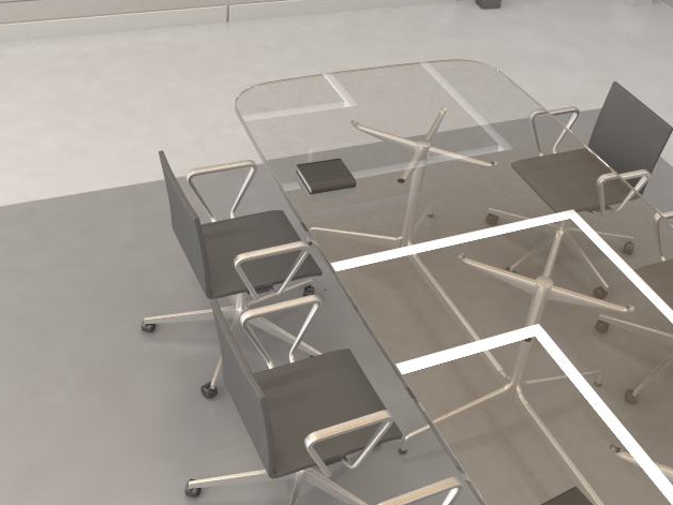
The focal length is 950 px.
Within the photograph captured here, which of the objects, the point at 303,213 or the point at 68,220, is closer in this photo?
the point at 303,213

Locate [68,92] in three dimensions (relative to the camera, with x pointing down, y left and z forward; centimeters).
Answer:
(-87, 145, 527)

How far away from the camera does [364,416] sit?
283 cm

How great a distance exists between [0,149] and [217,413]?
2010 millimetres

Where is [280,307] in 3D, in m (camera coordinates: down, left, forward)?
(0.18, 0.18, 3.16)

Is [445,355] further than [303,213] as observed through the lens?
No

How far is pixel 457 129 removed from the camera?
13.1 ft

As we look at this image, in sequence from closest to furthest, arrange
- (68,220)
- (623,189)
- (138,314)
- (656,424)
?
(656,424), (623,189), (138,314), (68,220)

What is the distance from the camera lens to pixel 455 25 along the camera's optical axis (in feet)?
21.1

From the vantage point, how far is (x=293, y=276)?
11.5 ft

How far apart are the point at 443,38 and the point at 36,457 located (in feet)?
12.9

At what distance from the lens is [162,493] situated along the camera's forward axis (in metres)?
3.35

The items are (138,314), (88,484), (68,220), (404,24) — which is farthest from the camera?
(404,24)

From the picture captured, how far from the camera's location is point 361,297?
3.12 meters

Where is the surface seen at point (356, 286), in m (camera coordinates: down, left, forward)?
(0.11, -0.07, 3.16)

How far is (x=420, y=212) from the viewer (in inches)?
138

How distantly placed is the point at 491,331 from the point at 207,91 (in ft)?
9.57

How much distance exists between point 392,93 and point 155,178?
1.31 metres

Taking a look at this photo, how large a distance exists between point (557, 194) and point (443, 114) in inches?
26.6

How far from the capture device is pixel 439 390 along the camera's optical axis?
2831mm

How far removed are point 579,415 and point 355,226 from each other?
3.47 ft

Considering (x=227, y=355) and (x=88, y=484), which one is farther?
(x=88, y=484)

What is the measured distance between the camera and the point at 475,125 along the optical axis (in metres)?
4.02
